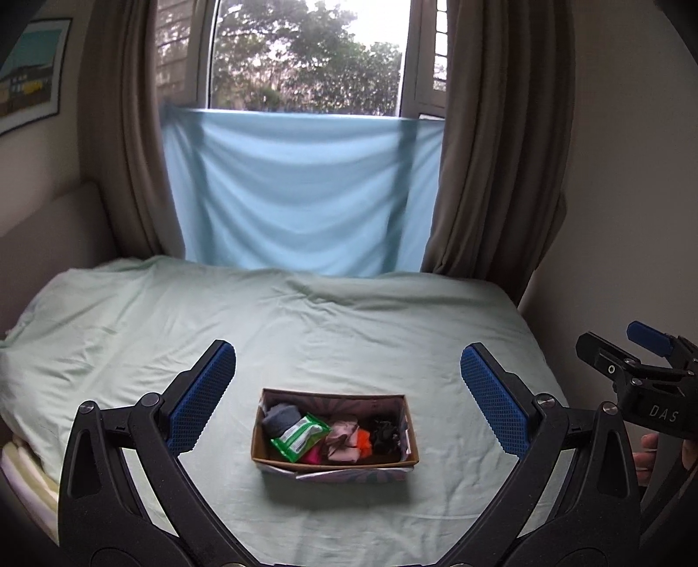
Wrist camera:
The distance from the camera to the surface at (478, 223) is 922 mm.
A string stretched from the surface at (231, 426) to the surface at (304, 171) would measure 911 mm.
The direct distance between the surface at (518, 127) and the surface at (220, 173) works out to 1193 mm.
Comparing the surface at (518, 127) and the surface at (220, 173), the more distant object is the surface at (220, 173).
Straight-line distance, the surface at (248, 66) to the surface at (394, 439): 1379 mm.
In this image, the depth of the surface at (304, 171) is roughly 1006 mm.
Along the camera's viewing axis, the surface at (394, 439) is 470 mm out.
